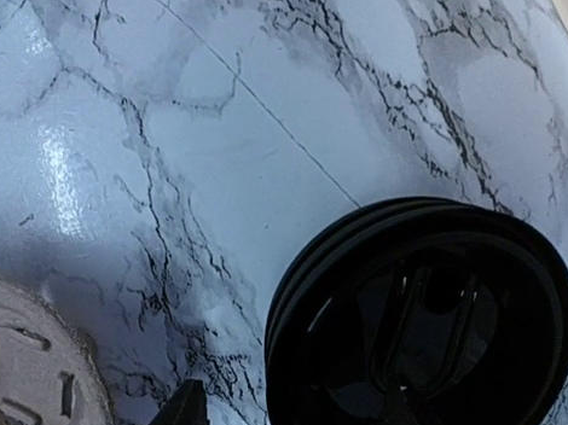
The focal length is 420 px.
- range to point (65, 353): 3.7 inches
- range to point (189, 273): 5.5 inches
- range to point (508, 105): 5.6 inches
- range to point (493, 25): 5.6 inches
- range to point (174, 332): 5.5 inches
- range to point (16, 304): 3.7 inches
